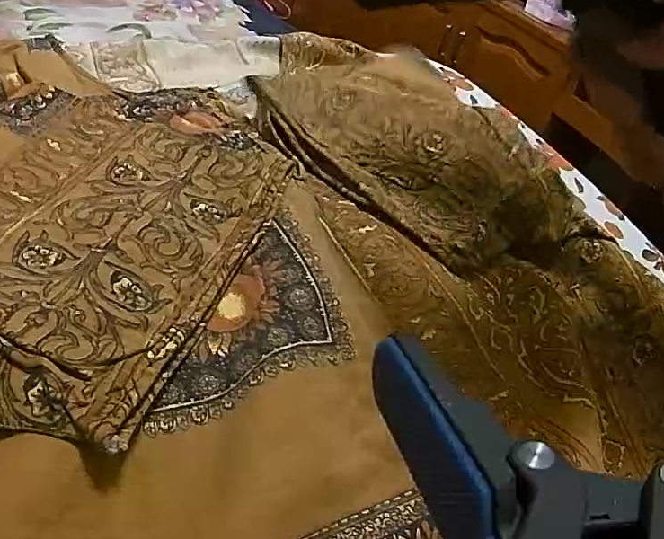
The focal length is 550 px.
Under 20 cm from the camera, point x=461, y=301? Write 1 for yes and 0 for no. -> 0
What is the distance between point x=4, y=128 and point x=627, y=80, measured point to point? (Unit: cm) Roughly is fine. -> Roughly 29 cm in a straight line.
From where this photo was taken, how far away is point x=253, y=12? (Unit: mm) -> It's 1338 mm away.
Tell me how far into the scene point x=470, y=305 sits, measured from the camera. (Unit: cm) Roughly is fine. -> Maybe 27 cm.
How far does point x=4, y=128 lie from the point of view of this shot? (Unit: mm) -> 247 mm, roughly.
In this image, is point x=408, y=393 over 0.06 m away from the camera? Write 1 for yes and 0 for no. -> 1
